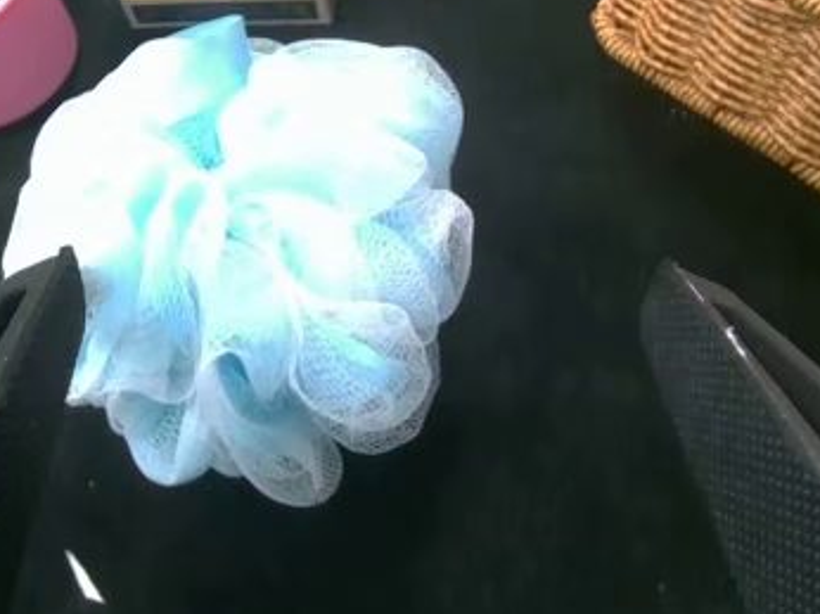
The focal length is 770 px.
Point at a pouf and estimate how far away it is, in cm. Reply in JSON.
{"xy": [252, 219], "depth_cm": 18.6}
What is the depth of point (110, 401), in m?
0.204
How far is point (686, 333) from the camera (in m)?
0.109
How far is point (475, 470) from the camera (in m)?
0.246
